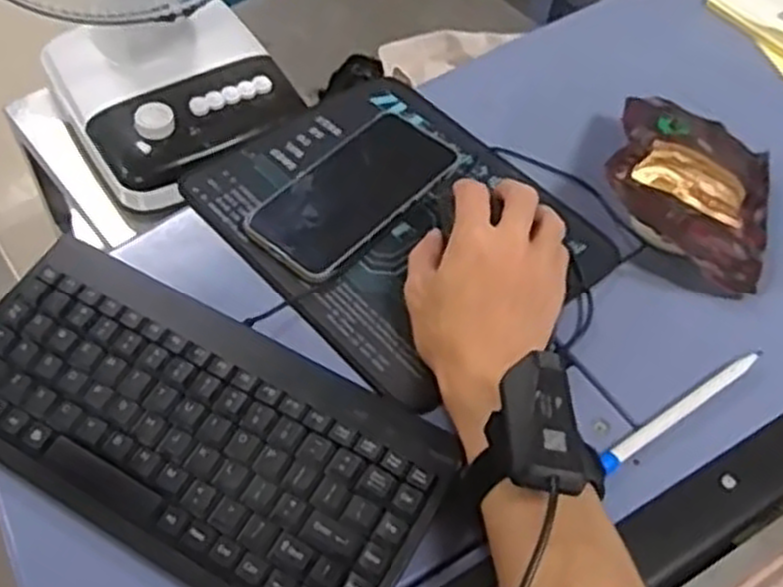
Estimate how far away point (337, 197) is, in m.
0.549
